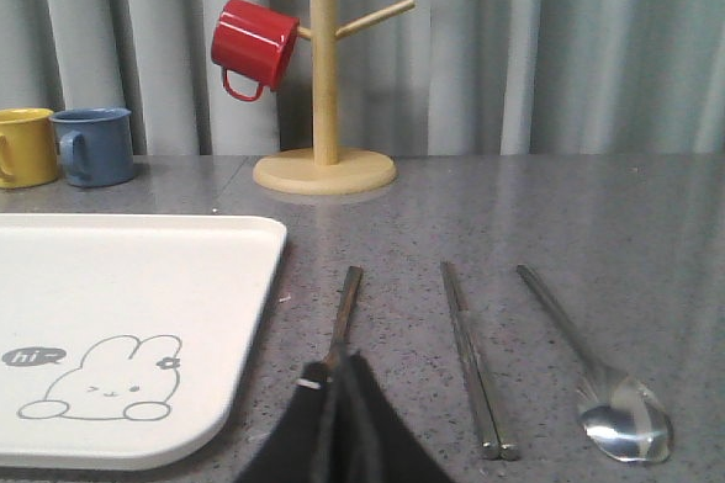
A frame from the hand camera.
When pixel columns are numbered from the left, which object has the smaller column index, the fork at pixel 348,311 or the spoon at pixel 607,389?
The fork.

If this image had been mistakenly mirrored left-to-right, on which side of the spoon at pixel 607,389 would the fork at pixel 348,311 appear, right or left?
Right.

